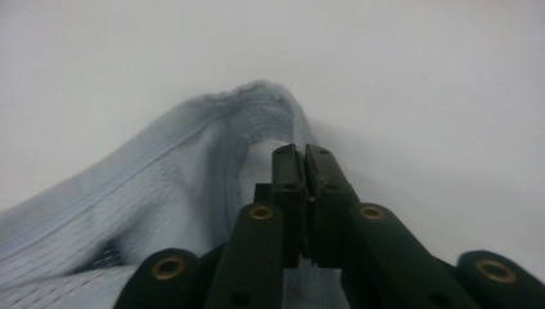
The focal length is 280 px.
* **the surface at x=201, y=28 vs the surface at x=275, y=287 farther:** surface at x=201, y=28
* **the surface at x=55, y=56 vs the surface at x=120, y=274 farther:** surface at x=55, y=56
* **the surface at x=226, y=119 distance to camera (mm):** 170
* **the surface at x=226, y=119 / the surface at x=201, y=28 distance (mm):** 88
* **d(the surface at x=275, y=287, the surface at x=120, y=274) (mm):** 97
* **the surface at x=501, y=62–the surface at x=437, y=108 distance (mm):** 64
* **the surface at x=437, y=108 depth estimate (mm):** 172
